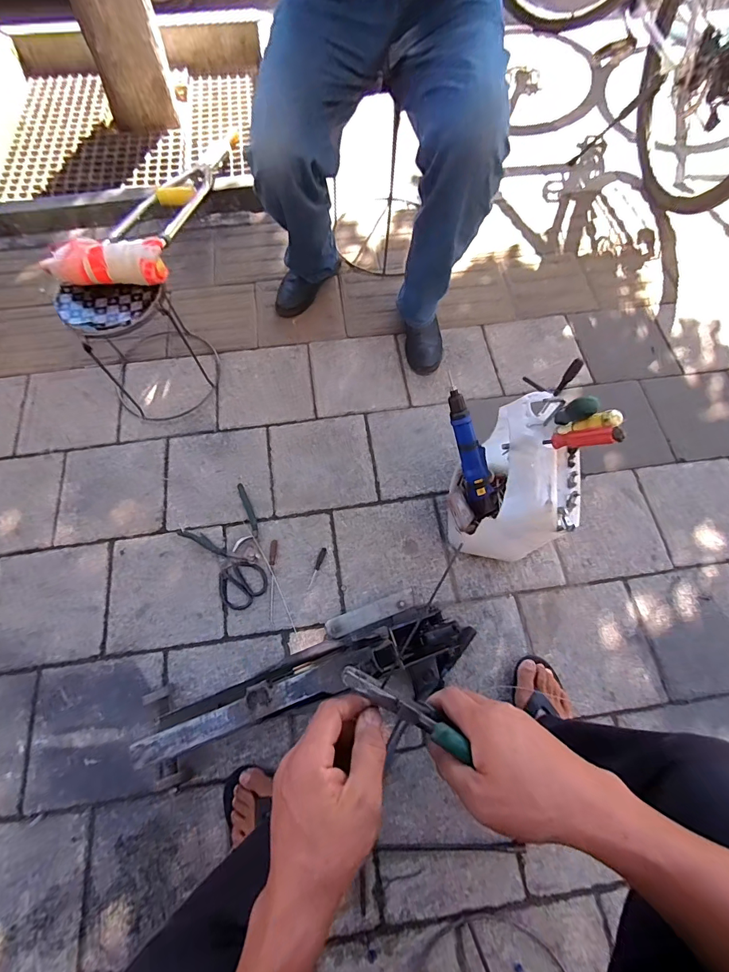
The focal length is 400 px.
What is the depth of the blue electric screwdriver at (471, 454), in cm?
84.0
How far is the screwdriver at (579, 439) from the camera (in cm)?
58.6
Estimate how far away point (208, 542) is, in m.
0.91
